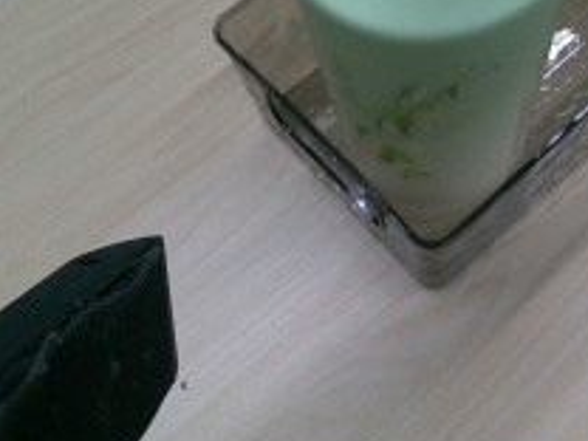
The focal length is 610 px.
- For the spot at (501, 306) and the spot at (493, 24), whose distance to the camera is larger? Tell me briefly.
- The spot at (501, 306) lies farther out.
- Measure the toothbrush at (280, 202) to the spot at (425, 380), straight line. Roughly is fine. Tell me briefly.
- I'd need a view that shows the toothbrush, and this one doesn't.
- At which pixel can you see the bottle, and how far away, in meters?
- (431, 26), 0.15 m
